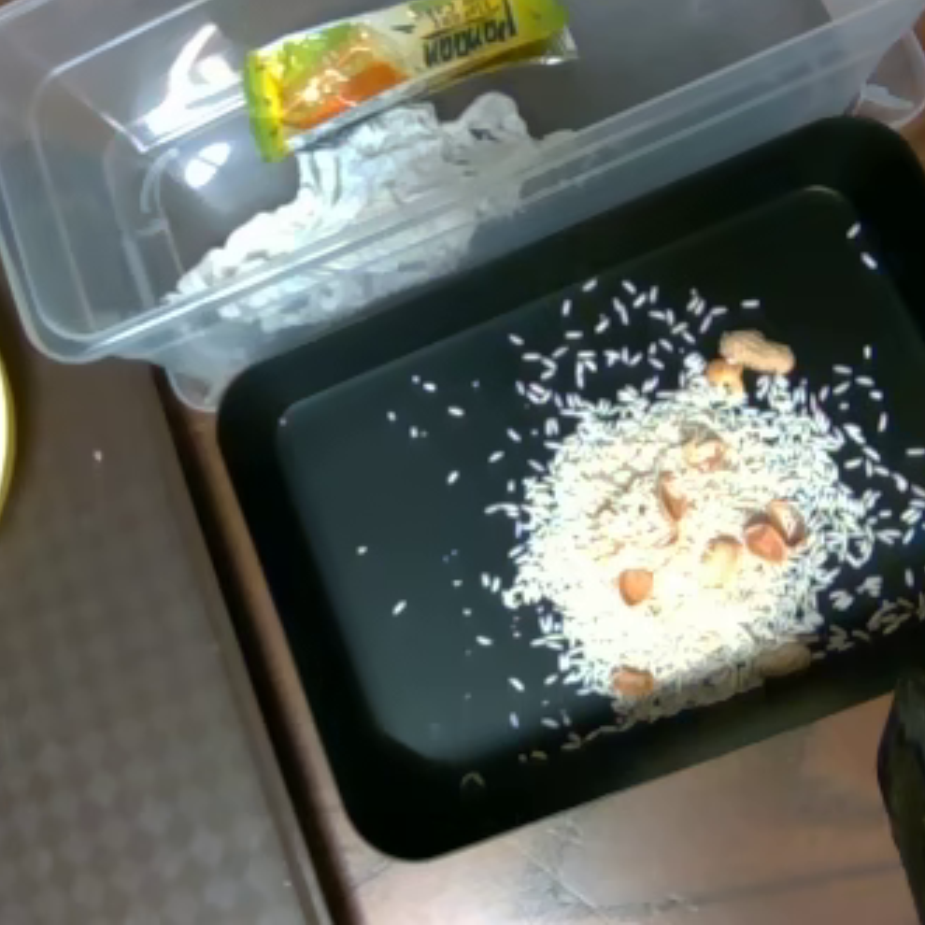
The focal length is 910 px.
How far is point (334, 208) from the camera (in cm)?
36.9
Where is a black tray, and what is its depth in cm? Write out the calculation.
Position in the image: (805, 228)
Edges: (569, 231), (758, 738)
Size in the image = √((758 - 569)² + (738 - 231)²) = 541 px
Real size ≈ 20.0 cm
Depth = focal length × real size / size in the image = 910 × 20.0 / 541 = 33.6 cm
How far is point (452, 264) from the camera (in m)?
0.351
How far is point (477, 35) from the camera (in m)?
0.368
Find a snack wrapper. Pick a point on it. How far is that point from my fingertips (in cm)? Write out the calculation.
Where the fingertips would meet: pixel (418, 750), depth ≈ 9.5 cm
Snack wrapper: pixel (337, 71), depth ≈ 36.6 cm
Ahead = object depth - fingertip depth = 36.6 - 9.5 = 27.1 cm
Right of the fingertips ≈ -3.3 cm
Down from the fingertips ≈ -17.4 cm
Distance = √(ahead² + right² + down²) = √(27.1² + (-3.3)² + (-17.4)²) = 32.4 cm
